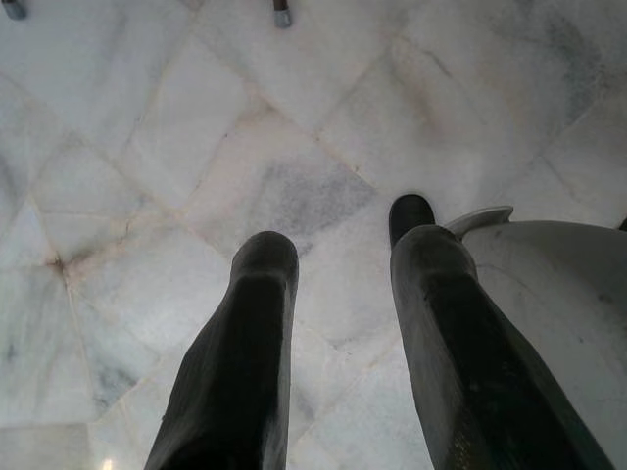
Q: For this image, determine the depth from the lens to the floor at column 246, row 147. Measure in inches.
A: 24.1 inches
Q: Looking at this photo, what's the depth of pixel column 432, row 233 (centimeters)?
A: 9.4 centimeters
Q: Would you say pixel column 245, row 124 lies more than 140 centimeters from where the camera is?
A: No
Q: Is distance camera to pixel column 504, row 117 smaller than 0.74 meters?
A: Yes
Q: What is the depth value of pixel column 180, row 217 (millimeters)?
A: 640 millimeters
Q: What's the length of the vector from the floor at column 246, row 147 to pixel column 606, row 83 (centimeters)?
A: 51.9 centimeters
